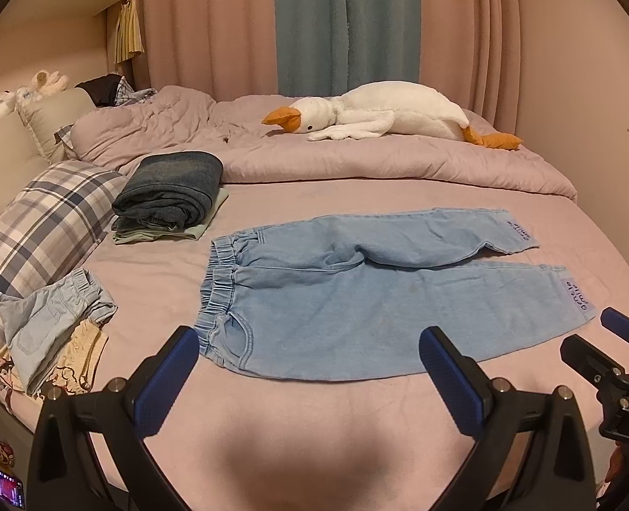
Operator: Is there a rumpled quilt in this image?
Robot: Yes.
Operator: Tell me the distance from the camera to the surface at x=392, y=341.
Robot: Around 28.5 cm.
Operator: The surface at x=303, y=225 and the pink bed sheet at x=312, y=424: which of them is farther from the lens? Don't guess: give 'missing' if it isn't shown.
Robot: The surface at x=303, y=225.
